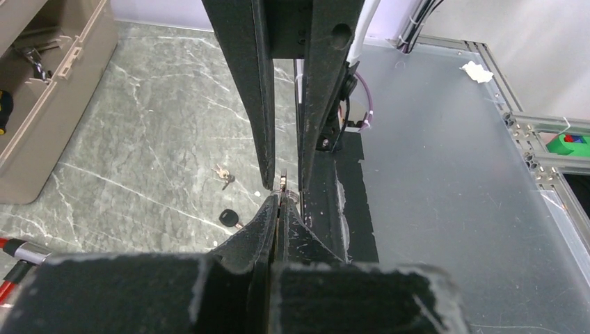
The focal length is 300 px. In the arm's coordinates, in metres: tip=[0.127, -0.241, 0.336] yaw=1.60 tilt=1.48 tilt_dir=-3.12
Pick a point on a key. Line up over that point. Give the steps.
Key: at (230, 179)
Where the gripper would land: (258, 309)
Error right in the picture: about -0.063 m
Error up in the picture: about 0.204 m
Picture right, in the arm's axes = (cos(yaw), sin(yaw)) = (cos(1.60), sin(1.60)) = (-0.029, 1.000)
Picture up, in the arm's axes = (-sin(yaw), cos(yaw)) = (-1.000, -0.029)
Move = error right * picture right + error up * picture up = -0.063 * (-0.029, 1.000) + 0.204 * (-1.000, -0.029) = (-0.202, -0.069) m
Goal = tip + move = (0.127, -0.241) + (-0.202, -0.069) = (-0.075, -0.310) m
Length of the move = sqrt((-0.202)^2 + (-0.069)^2) = 0.213 m
Lined up already (within 0.02 m)? 0.213 >= 0.02, so no
